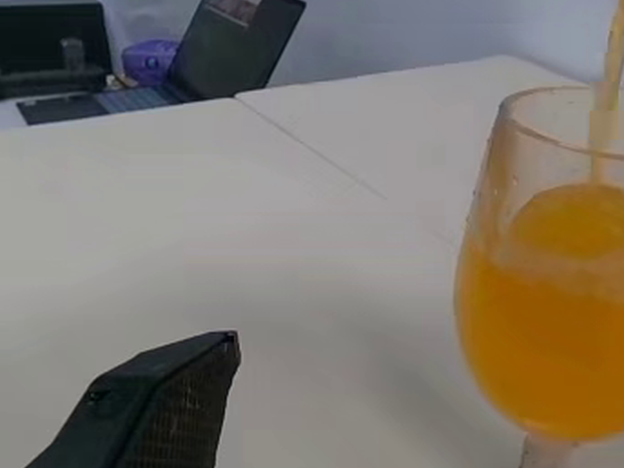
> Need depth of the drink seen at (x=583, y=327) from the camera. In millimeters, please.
Looks like 158 millimetres.
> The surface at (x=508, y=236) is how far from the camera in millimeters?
The camera is 167 millimetres from the surface at (x=508, y=236).
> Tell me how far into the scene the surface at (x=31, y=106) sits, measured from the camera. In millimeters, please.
Its depth is about 997 millimetres.
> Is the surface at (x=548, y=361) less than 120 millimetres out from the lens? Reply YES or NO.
NO
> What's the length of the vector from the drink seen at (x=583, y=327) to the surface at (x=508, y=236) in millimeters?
Around 28 millimetres.
